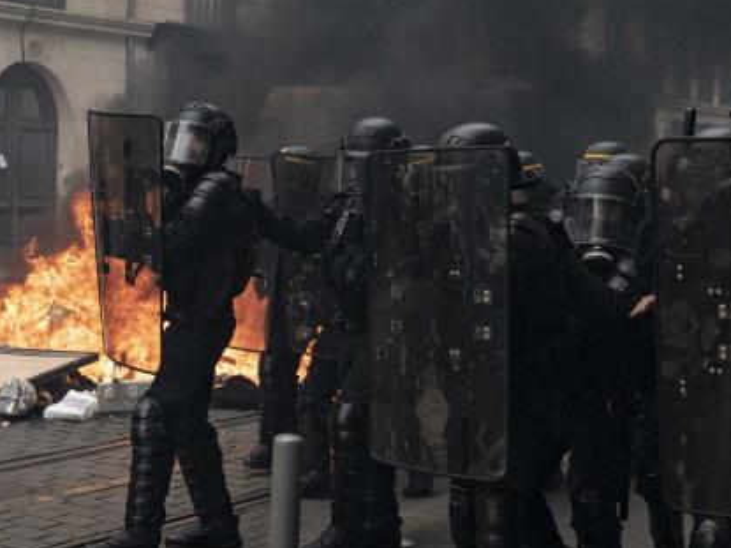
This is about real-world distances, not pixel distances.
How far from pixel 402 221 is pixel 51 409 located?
4759 millimetres

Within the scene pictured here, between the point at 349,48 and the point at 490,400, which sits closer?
the point at 490,400

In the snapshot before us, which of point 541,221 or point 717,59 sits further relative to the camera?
point 717,59

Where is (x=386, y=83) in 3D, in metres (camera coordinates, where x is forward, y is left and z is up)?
(17.01, -0.24, 2.20)

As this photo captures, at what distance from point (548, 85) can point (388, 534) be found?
521 inches

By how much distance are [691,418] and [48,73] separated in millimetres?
18396

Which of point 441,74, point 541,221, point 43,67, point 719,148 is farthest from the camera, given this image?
point 43,67

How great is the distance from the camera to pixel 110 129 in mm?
5795

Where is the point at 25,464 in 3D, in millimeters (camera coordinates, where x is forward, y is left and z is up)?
(7440, 1718, -960)

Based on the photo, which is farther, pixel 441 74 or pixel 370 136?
pixel 441 74

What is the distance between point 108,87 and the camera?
21.9m

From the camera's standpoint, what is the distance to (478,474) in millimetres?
4254

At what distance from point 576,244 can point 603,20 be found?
15.7 metres

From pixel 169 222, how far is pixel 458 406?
5.64 ft

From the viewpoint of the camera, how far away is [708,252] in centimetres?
368

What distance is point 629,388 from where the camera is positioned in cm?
498

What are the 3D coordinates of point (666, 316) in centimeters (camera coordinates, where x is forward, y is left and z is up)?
(378, -76, -11)

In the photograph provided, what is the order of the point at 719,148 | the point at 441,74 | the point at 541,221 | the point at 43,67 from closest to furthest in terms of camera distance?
the point at 719,148
the point at 541,221
the point at 441,74
the point at 43,67

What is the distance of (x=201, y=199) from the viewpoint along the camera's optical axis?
554cm

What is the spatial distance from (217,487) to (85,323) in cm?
485

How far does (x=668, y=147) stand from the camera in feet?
12.1

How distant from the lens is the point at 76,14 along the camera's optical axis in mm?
21165

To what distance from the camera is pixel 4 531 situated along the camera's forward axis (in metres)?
6.09
